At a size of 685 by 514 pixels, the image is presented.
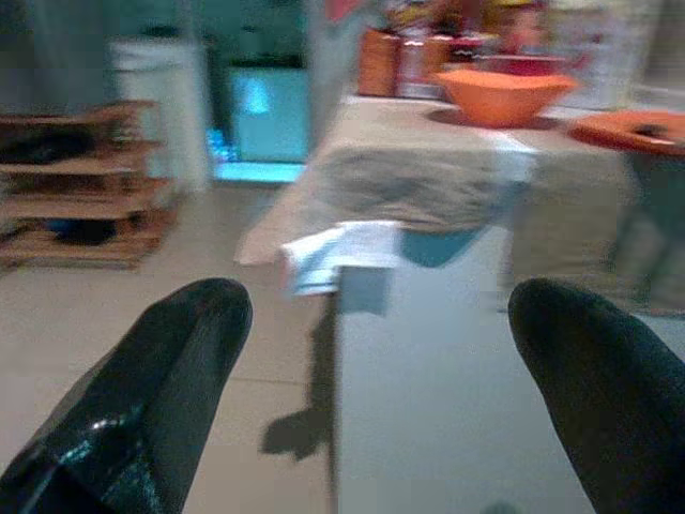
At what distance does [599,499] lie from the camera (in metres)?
0.072

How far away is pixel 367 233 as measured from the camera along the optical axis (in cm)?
48.8

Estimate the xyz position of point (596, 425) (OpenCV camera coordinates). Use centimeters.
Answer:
(4.2, 2.8, 7.2)

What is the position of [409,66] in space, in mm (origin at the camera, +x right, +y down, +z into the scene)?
(117, -359, 809)

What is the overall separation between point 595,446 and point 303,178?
0.403 m

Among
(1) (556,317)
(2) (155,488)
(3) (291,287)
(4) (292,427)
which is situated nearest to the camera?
(2) (155,488)

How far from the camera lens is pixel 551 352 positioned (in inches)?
3.41

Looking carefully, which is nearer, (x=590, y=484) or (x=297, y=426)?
(x=590, y=484)

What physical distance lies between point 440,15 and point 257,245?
614mm

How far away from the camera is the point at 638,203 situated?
1.506ft

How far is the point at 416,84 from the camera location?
2.690 feet

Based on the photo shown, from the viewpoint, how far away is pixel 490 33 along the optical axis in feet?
2.656

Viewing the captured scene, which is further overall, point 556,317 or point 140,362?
point 556,317

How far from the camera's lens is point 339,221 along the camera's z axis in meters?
0.482

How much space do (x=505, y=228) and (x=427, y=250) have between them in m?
0.090

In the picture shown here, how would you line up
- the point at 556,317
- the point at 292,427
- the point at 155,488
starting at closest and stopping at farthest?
the point at 155,488 → the point at 556,317 → the point at 292,427

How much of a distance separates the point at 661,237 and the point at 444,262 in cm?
23.7

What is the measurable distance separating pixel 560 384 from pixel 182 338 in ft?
0.231

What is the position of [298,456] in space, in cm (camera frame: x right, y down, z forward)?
(-10.8, 43.8, 95.4)

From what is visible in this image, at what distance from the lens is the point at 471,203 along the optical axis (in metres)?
0.463

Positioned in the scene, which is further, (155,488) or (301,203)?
(301,203)

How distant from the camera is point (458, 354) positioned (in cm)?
58.0

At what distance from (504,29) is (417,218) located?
505 millimetres
